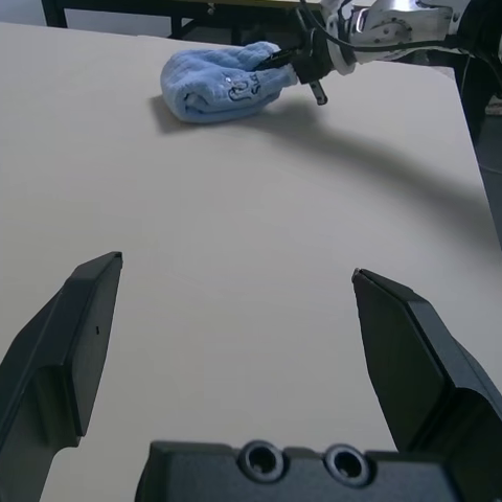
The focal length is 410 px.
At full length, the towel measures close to 0.164 metres.
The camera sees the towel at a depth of 0.495 metres.
